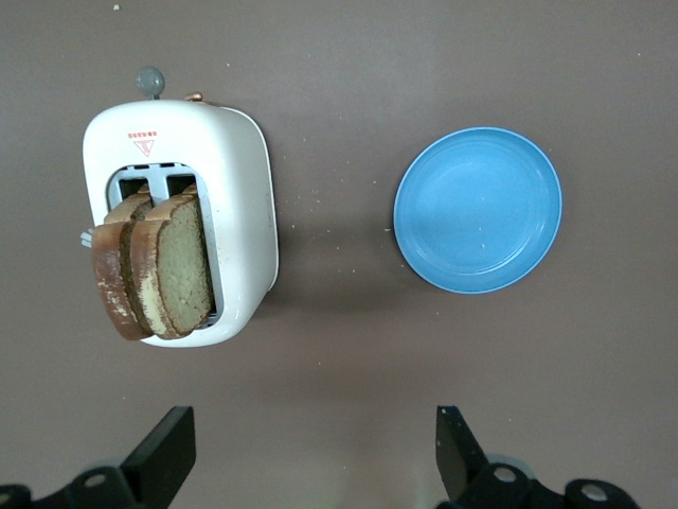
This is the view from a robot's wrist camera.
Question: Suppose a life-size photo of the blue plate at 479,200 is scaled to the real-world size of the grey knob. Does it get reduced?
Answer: yes

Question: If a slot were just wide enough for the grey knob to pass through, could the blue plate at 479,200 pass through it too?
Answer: no

